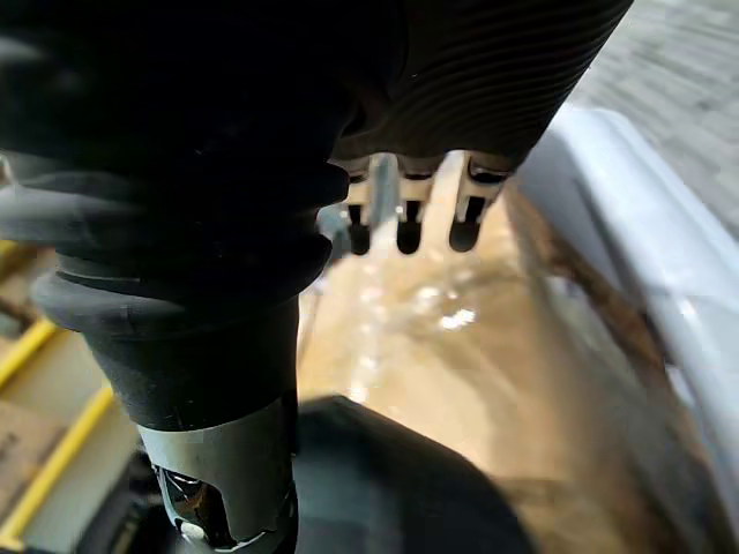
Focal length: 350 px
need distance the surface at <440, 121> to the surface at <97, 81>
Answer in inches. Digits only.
2.6
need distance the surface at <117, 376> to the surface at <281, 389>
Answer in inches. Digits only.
1.2
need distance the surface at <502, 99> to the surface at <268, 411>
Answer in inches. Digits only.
3.3
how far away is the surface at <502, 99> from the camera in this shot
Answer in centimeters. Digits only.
7.5
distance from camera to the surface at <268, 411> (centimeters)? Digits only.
7.4
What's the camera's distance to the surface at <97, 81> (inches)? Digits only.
1.4
